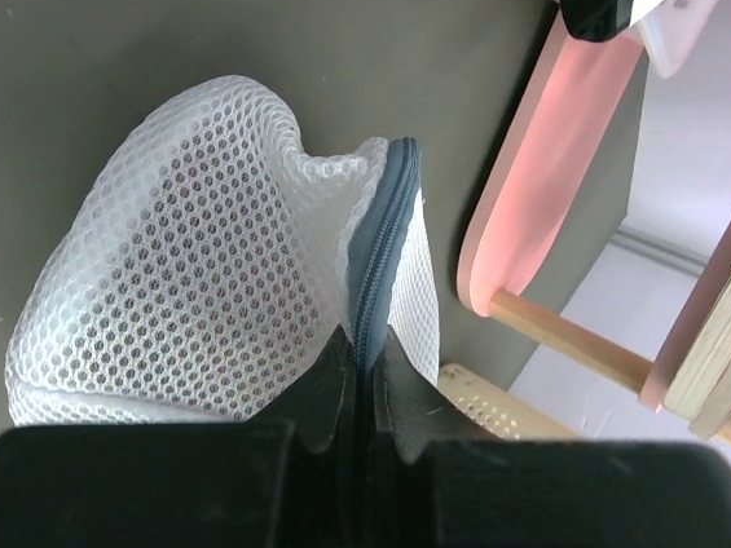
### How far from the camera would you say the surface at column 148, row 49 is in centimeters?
18.8 cm

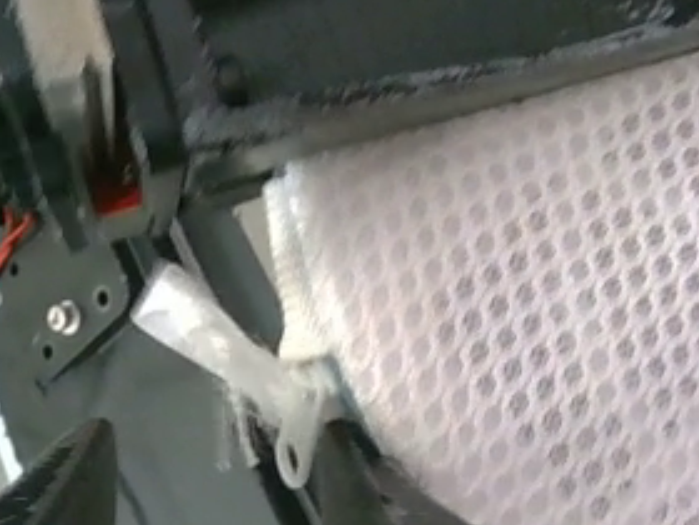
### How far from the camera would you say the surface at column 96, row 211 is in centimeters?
11.8 cm

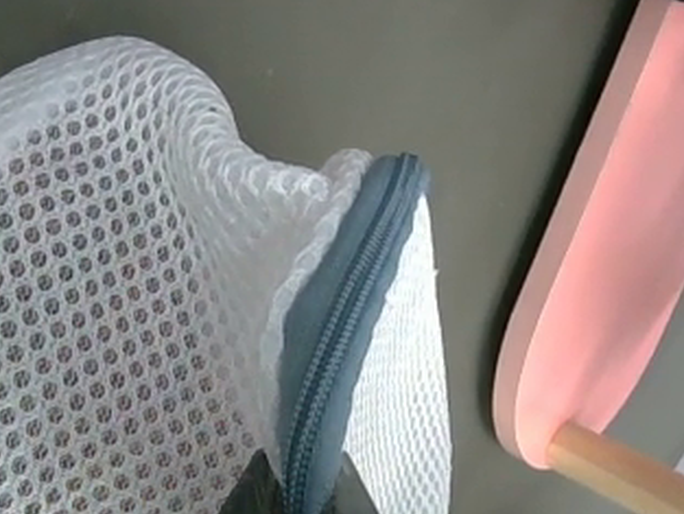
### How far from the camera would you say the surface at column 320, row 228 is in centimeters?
13.5 cm

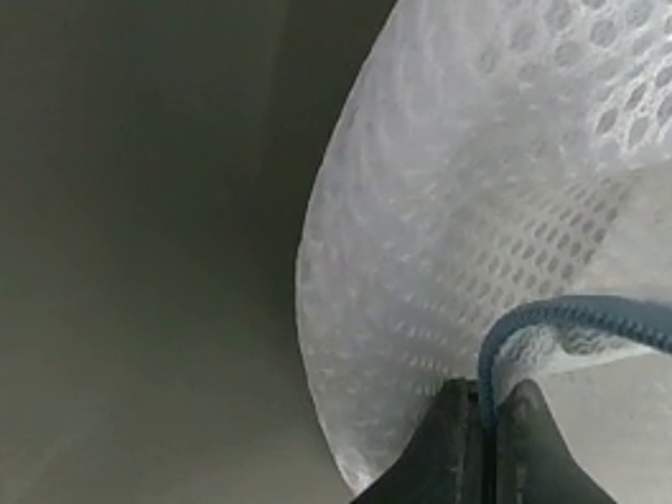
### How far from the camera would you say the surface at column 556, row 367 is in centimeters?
13.4 cm

